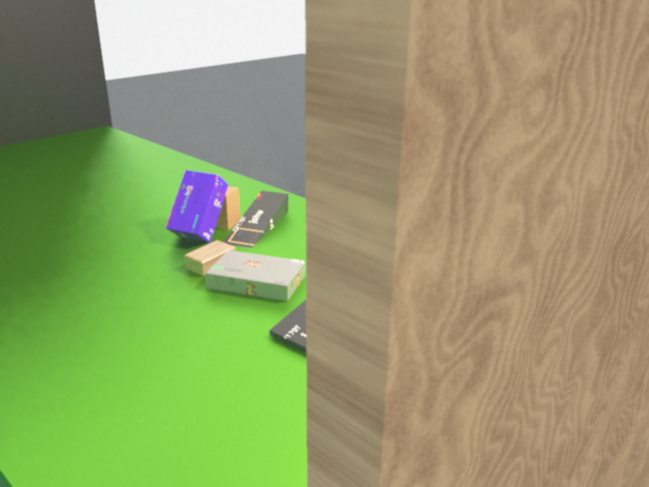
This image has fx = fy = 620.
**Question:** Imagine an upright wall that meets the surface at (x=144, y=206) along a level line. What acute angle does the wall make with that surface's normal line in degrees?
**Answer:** 0

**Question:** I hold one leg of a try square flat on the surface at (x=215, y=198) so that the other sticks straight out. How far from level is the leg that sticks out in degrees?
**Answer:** 1

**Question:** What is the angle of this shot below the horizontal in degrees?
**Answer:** 25

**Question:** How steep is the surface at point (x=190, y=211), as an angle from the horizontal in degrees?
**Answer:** 48

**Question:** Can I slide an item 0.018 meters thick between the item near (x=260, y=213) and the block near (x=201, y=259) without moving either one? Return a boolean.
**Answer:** True

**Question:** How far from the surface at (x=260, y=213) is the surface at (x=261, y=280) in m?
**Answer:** 0.211

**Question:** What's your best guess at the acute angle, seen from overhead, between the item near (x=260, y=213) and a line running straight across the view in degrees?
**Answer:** 72

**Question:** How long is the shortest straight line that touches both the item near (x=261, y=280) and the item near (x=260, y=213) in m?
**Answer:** 0.053

